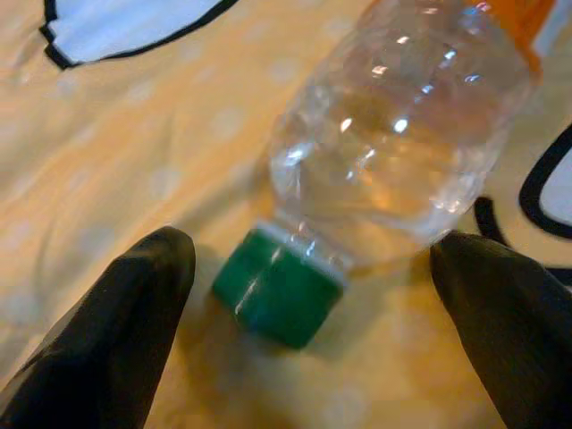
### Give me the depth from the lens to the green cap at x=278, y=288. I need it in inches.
That's 3.5 inches.

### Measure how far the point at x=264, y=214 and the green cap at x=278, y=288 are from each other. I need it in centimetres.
Looks like 2.7 centimetres.

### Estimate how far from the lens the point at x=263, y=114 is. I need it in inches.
The point at x=263, y=114 sits about 5.0 inches away.

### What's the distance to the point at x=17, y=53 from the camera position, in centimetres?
Estimated at 17.4 centimetres.

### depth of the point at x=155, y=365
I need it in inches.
3.0 inches from the camera.

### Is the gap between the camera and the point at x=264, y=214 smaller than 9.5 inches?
yep

